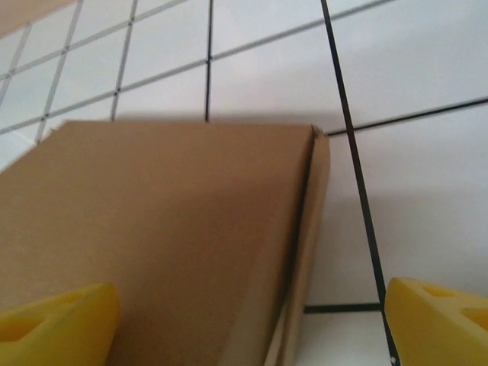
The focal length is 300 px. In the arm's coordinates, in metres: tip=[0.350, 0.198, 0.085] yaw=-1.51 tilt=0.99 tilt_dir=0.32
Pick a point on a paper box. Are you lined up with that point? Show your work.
Paper box: pixel (168, 229)
Where the gripper would land, going straight down: (303, 313)
Error right in the image ≈ -0.043 m
Error up in the image ≈ 0.033 m
Image right, in the arm's axes = (cos(yaw), sin(yaw)) = (cos(-1.51), sin(-1.51)) = (0.061, -0.998)
Image up, in the arm's axes = (-sin(yaw), cos(yaw)) = (0.998, 0.061)
Move = error right × image right + error up × image up = -0.043 × (0.061, -0.998) + 0.033 × (0.998, 0.061) = (0.030, 0.045) m
New position = tip + move = (0.350, 0.198) + (0.030, 0.045) = (0.380, 0.243) m
Length of the move = √(0.030² + 0.045²) = 0.054 m
Lined up (within 0.02 m)? 0.054 ≥ 0.02, so no
